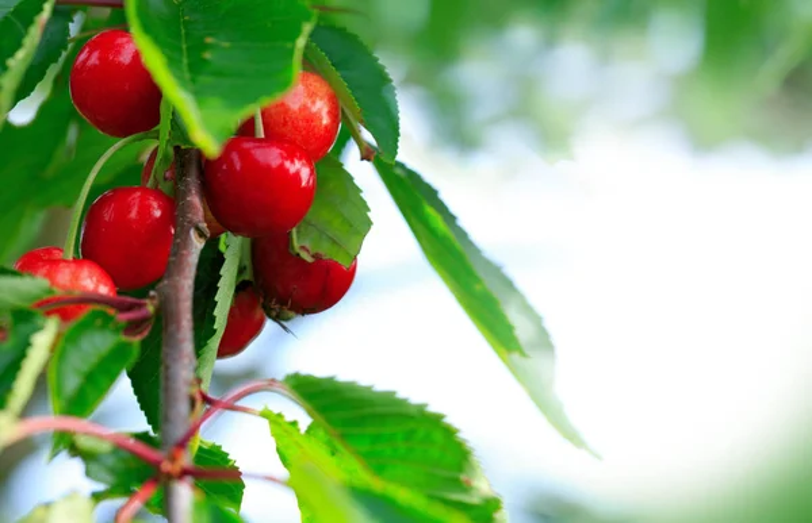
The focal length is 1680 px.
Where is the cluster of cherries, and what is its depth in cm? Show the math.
Position in the image: (229, 192)
Edge pixels: (72, 97), (353, 262)
Span in the image = √((353 - 72)² + (262 - 97)²) = 326 px
Physical span ≈ 6.4 cm
Distance = focal length × physical span / span in the image = 1680 × 6.4 / 326 = 33.0 cm
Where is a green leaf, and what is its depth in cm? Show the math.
Position in the image: (481, 293)
Edge pixels: (383, 161), (586, 447)
Span in the image = √((586 - 383)² + (447 - 161)²) = 351 px
Physical span ≈ 7.7 cm
Distance = focal length × physical span / span in the image = 1680 × 7.7 / 351 = 36.9 cm
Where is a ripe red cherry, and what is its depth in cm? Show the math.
Position in the image: (260, 185)
Edge pixels: (203, 189), (314, 181)
Span in the image = √((314 - 203)² + (189 - 181)²) = 111 px
Physical span ≈ 2.1 cm
Distance = focal length × physical span / span in the image = 1680 × 2.1 / 111 = 31.8 cm
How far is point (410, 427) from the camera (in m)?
0.304
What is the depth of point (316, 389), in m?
0.304
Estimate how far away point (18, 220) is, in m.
0.431
